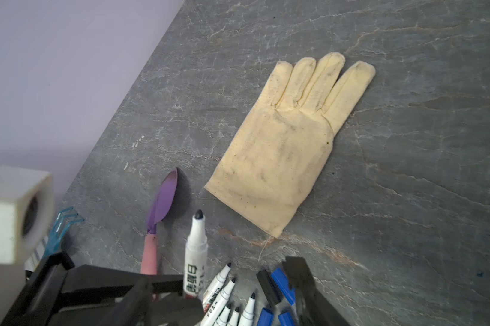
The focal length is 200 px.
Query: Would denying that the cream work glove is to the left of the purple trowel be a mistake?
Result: no
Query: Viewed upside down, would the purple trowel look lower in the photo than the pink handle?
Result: yes
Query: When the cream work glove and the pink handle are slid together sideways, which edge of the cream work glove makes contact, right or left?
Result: left
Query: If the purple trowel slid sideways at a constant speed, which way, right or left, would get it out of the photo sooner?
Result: left
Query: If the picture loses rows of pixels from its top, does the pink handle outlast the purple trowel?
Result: yes
